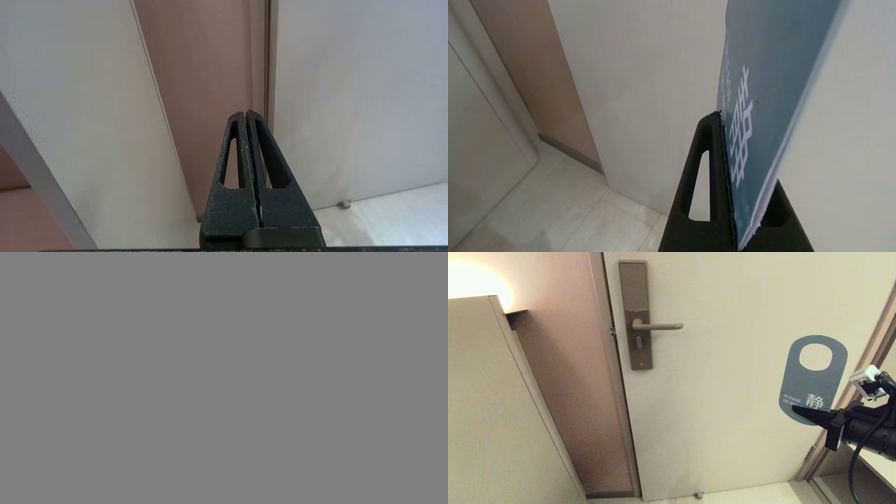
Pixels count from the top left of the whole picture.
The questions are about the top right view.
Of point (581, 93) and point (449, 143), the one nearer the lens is point (581, 93).
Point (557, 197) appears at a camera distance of 41.4 inches.
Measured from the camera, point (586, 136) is 38.9 inches away.
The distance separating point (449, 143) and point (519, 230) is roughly 13.3 inches.
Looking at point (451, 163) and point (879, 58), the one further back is point (451, 163).
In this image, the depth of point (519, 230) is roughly 39.5 inches.
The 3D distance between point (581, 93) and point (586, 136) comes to 12.0 inches.
